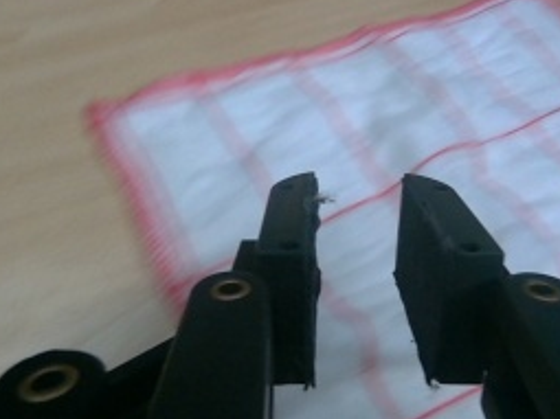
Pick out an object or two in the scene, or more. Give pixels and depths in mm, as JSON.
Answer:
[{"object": "cloth", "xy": [462, 156], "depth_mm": 209}]

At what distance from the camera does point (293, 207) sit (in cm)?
9.3

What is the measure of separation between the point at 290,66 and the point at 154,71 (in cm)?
6.4

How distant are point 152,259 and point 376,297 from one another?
0.081 metres

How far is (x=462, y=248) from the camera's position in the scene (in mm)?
76

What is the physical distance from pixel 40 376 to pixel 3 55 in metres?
0.206

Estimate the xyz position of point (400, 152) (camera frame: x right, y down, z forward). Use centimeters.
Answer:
(5.4, -2.5, 20.8)

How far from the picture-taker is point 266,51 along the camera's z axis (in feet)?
0.779

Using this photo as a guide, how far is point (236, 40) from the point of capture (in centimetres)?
24.0

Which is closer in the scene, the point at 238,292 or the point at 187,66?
the point at 238,292

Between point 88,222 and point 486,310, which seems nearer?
point 486,310

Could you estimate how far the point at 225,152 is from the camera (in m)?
0.201

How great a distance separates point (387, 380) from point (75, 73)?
184 mm

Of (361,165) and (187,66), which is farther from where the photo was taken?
(187,66)

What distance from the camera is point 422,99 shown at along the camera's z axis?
0.227 metres

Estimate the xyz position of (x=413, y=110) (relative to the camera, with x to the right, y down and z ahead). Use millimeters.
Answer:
(64, -47, 222)

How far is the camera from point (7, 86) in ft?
0.695

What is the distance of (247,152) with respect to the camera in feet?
0.661
